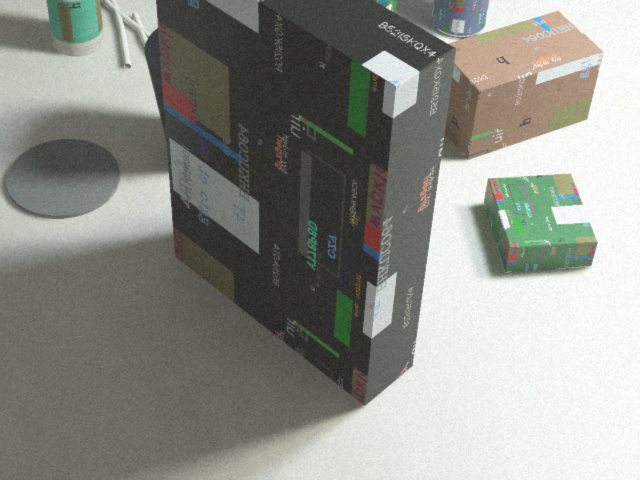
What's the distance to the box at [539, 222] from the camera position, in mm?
993 millimetres.
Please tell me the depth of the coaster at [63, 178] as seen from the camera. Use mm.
1047 millimetres.
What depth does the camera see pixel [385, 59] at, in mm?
705 millimetres.
